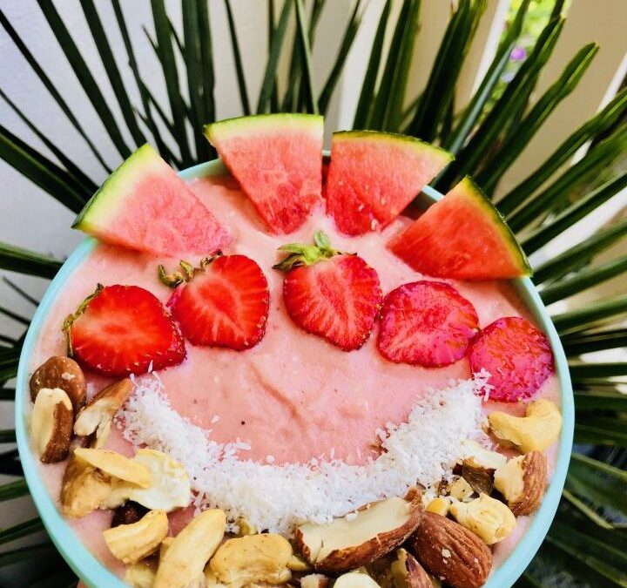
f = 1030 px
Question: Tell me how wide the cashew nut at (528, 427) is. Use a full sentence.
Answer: The width of the cashew nut at (528, 427) is 0.5 inches.

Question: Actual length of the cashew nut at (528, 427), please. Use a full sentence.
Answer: The physical length of the cashew nut at (528, 427) comes to roughly 0.7 inches.

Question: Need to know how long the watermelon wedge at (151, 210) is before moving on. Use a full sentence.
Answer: From one end to the other, the watermelon wedge at (151, 210) is roughly 1.6 inches.

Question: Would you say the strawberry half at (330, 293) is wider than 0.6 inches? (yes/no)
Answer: Yes.

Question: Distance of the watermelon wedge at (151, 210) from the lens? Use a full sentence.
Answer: The watermelon wedge at (151, 210) lies at roughly 12.0 inches from the camera.

